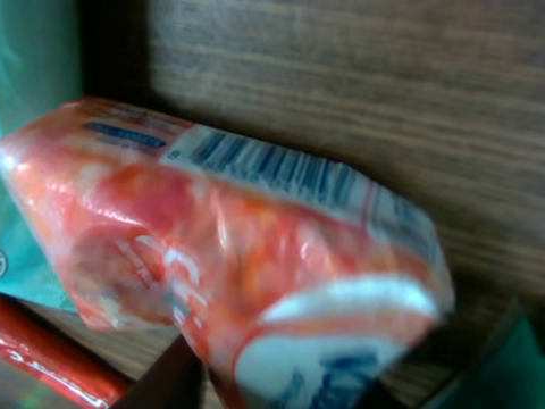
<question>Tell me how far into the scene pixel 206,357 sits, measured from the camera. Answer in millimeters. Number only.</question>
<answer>64</answer>
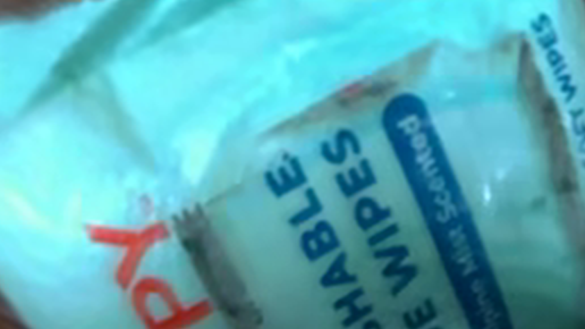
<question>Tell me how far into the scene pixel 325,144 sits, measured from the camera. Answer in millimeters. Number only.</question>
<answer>77</answer>
